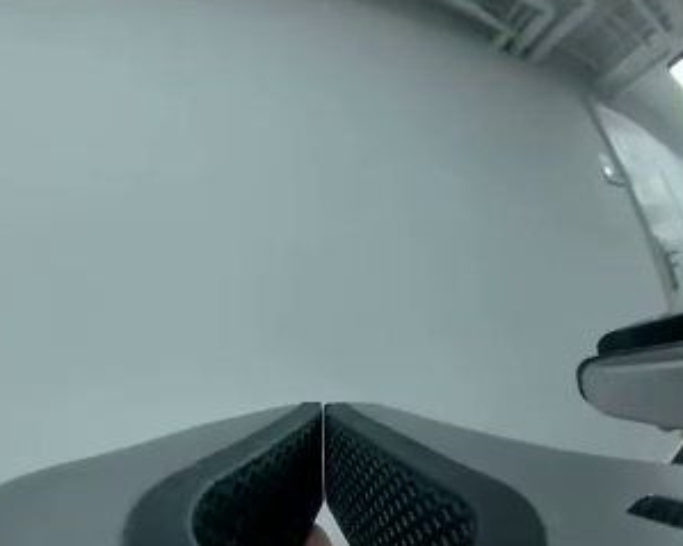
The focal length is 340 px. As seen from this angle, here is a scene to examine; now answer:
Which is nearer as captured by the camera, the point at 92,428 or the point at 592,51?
the point at 92,428

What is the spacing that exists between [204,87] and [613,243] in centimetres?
167.1

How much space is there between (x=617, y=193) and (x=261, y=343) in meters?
1.893

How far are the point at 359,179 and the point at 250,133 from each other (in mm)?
293

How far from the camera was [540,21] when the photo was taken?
134.4 cm

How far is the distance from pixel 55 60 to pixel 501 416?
4.662 ft

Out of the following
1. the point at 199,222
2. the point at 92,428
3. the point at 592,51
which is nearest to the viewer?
the point at 92,428

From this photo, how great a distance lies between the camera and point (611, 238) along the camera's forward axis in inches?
52.08

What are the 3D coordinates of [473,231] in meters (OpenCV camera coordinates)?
(0.378, -0.112, 0.955)

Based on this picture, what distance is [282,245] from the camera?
0.707m

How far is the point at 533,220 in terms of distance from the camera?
1.097 metres

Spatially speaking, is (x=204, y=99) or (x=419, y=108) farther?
(x=419, y=108)

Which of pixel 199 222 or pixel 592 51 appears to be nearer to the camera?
pixel 199 222

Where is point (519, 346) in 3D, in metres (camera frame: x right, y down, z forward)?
(0.483, 0.204, 0.897)

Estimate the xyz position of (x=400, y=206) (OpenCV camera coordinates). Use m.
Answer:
(0.153, -0.168, 0.870)

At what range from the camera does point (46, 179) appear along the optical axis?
0.537 metres

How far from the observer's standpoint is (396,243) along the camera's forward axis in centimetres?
82.8

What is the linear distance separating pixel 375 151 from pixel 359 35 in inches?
21.07

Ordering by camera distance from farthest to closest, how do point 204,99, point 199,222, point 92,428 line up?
point 204,99
point 199,222
point 92,428

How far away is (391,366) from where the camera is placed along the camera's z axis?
0.724 metres

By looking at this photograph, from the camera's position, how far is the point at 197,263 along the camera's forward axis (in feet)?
2.049

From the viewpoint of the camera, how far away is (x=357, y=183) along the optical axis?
838 mm

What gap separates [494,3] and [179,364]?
2.005 metres
